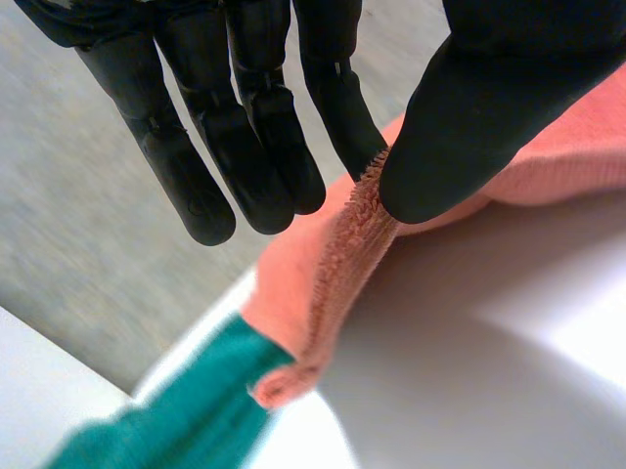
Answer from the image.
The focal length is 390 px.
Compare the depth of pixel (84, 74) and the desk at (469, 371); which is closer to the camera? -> The desk at (469, 371)
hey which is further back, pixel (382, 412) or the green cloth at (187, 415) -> The green cloth at (187, 415)
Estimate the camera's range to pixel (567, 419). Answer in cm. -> 13.3 centimeters
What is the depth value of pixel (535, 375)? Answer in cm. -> 15.2 centimeters
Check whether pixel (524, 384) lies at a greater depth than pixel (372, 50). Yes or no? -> No
